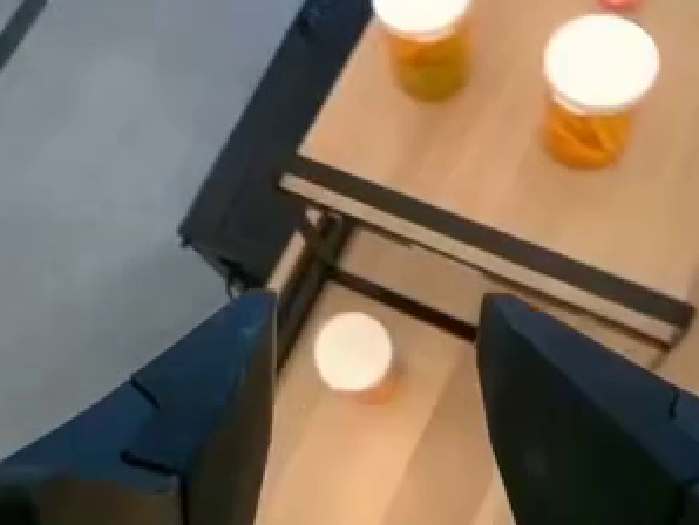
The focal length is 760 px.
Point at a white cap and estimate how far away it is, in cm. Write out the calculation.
Location: (599, 50)
Edges: (545, 64), (657, 64)
Span in the image = 657 − 545 = 112 px
Physical span ≈ 4.6 cm
Depth = focal length × physical span / span in the image = 760 × 4.6 / 112 = 31.2 cm
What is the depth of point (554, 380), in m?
0.08
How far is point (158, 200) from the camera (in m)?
1.51
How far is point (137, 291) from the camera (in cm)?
143.2
